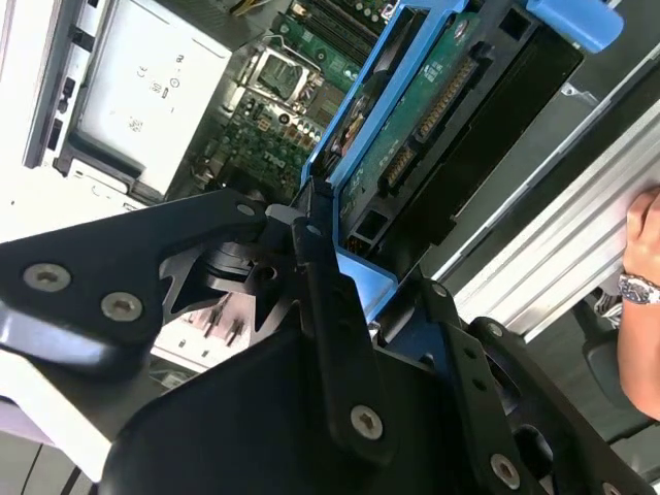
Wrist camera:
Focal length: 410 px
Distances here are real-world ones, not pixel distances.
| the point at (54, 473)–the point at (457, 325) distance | 140.9 cm. |
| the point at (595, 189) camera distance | 49.9 cm. |
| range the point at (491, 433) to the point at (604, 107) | 29.5 cm. |
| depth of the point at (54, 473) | 111.2 cm. |
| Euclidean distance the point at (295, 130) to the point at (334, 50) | 8.9 cm. |
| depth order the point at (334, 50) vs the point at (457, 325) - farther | The point at (334, 50). |
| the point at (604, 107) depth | 28.3 cm. |
